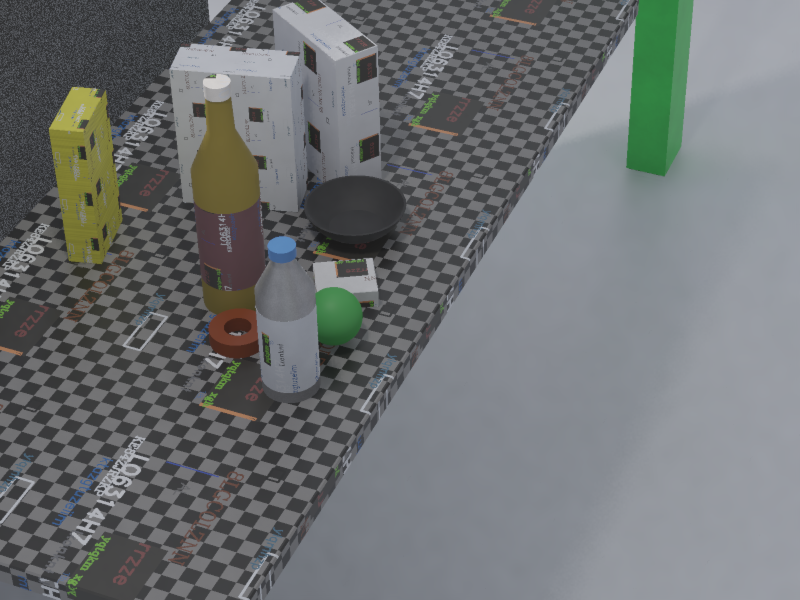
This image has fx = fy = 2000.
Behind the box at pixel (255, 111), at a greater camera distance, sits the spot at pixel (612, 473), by 69 cm.
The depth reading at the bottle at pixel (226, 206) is 224 cm.
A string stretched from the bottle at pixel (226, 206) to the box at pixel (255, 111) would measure 21 cm.
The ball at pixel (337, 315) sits 225 cm from the camera.
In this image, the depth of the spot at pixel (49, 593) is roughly 203 cm.
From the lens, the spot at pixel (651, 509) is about 304 cm away.
